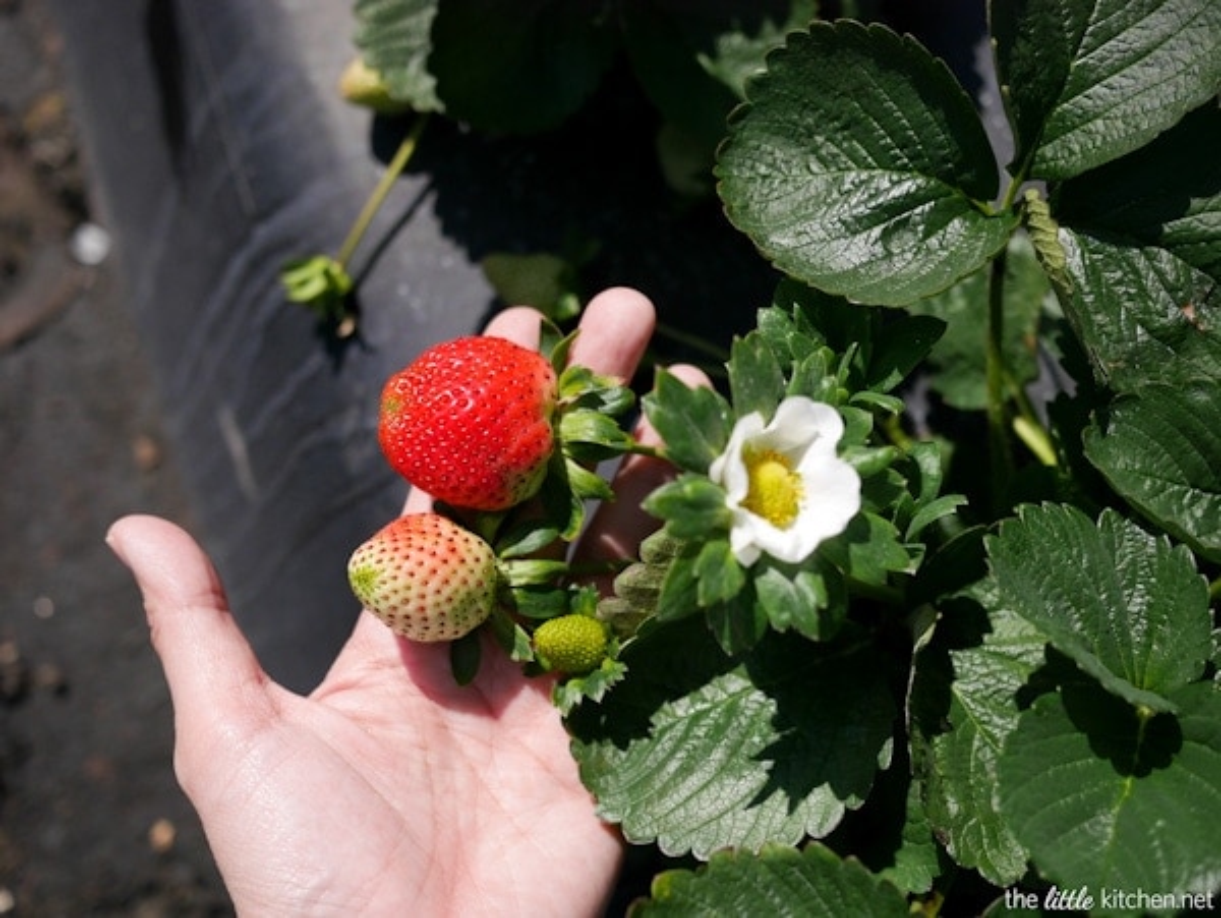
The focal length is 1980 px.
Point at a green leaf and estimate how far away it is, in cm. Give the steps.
Position in the image: (735, 741)
Opposite edges: (576, 758), (890, 721)
Size in pixels = sqrt((890 - 576)^2 + (758 - 721)^2) = 316 px
Actual size: about 6.6 cm
Distance from the camera = focal length * actual size / size in pixels = 1980 * 6.6 / 316 = 41.4 cm
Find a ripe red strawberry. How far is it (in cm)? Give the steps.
Position in the image: (471, 422)
Opposite edges: (379, 434), (554, 408)
Size in pixels = sqrt((554 - 379)^2 + (434 - 408)^2) = 177 px
Actual size: about 3.7 cm
Distance from the camera = focal length * actual size / size in pixels = 1980 * 3.7 / 177 = 41.4 cm
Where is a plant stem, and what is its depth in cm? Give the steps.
Position in the image: (998, 383)
Opposite edges: (998, 511), (1002, 249)
Size in pixels = sqrt((1002 - 998)^2 + (511 - 249)^2) = 262 px
Actual size: about 6.0 cm
Distance from the camera = focal length * actual size / size in pixels = 1980 * 6.0 / 262 = 45.3 cm
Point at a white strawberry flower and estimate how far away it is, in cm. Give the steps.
Position in the image: (786, 481)
Opposite edges: (772, 556), (804, 397)
Size in pixels = sqrt((804 - 772)^2 + (556 - 397)^2) = 162 px
Actual size: about 3.0 cm
Distance from the camera = focal length * actual size / size in pixels = 1980 * 3.0 / 162 = 36.7 cm
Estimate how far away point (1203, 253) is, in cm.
40.2
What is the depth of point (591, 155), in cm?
55.1
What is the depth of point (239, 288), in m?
0.58
